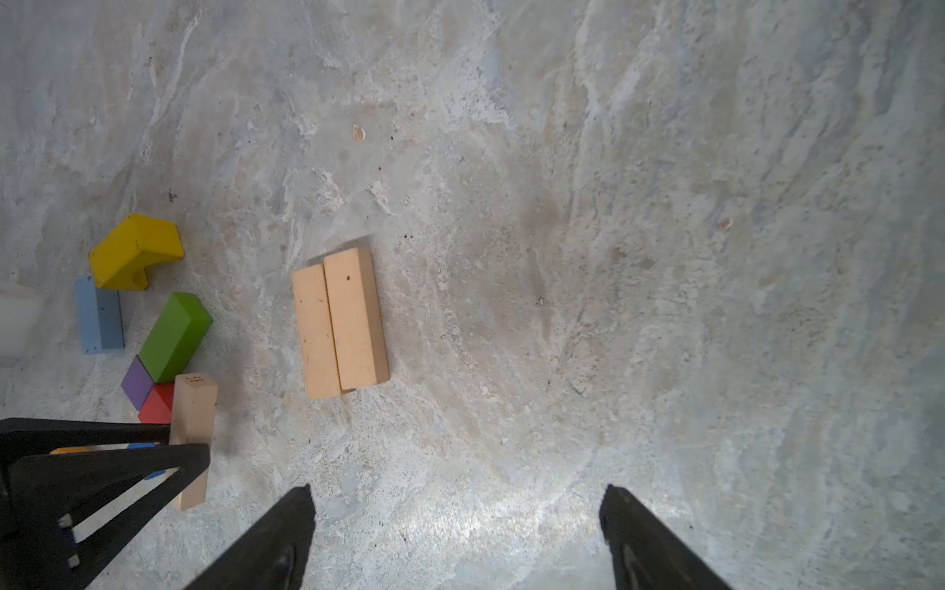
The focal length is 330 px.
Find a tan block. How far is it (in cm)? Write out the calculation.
Pixel: (359, 349)
Edges: (331, 321), (379, 314)
Apparent size = sqrt((379 - 331)**2 + (321 - 314)**2) = 49 px
Actual size ~ 2.8 cm
Distance from the camera = focal length * actual size / apparent size = 330 * 2.8 / 49 = 18.9 cm
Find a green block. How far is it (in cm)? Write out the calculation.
Pixel: (182, 326)
Edges: (152, 378), (197, 297)
Apparent size = sqrt((197 - 152)**2 + (378 - 297)**2) = 93 px
Actual size ~ 6.6 cm
Distance from the camera = focal length * actual size / apparent size = 330 * 6.6 / 93 = 23.4 cm
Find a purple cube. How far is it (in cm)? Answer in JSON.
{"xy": [136, 384], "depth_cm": 25.5}
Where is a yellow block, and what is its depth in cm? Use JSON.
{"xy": [142, 242], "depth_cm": 23.4}
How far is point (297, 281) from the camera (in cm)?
20.5
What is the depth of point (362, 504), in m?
0.21
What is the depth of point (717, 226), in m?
0.15
